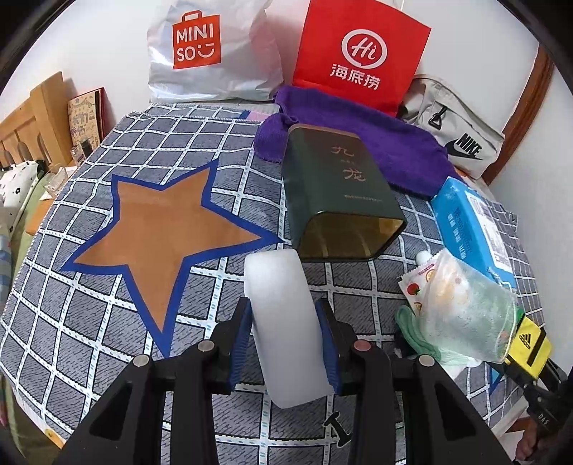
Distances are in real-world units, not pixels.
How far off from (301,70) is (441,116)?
315mm

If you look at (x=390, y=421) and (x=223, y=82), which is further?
(x=223, y=82)

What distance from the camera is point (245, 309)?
10.3 cm

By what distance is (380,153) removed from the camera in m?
0.30

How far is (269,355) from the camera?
0.318ft

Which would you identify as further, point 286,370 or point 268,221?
point 268,221

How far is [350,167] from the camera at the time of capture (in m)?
0.16

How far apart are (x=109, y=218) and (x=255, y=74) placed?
0.31 metres

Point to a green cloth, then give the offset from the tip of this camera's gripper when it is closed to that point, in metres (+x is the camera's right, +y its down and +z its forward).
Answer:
[412,329], offset (0.101, 0.028, 0.011)

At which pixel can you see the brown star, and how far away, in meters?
(168, 233), 0.167 meters

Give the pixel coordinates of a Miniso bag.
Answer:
[211,54]

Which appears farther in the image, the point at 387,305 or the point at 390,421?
the point at 387,305

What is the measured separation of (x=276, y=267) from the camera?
0.11 meters

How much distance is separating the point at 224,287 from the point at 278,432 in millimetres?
110

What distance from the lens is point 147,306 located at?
13.3 centimetres

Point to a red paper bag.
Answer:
[358, 54]

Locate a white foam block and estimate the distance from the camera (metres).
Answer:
(283, 322), 0.098 metres

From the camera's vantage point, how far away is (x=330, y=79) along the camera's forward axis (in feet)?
1.04

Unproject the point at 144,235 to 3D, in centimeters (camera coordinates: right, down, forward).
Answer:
(-11.8, -1.2, 16.1)

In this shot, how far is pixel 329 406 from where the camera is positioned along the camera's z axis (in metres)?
0.12

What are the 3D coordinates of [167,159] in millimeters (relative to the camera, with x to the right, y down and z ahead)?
(-135, -105, 217)

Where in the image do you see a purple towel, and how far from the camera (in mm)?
[394, 147], 331 mm
